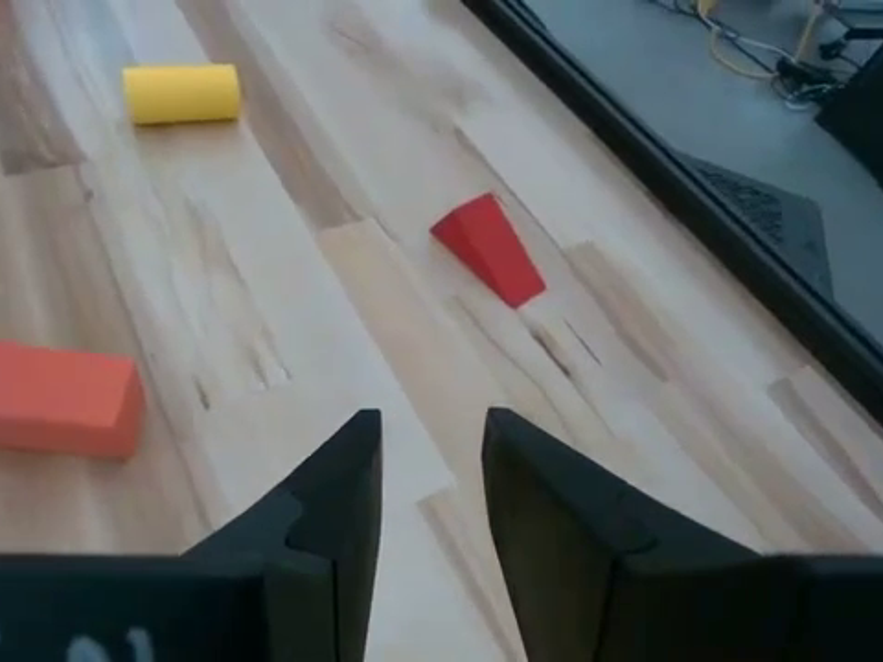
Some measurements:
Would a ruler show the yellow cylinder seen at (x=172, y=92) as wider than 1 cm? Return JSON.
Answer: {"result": true}
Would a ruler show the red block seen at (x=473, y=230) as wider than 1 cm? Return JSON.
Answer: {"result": true}
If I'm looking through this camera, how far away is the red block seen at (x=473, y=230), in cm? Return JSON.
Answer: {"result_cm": 31.0}
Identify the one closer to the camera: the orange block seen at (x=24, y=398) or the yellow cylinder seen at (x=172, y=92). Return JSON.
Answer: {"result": "orange block"}
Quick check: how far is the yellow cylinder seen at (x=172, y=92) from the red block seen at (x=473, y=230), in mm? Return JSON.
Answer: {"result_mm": 181}
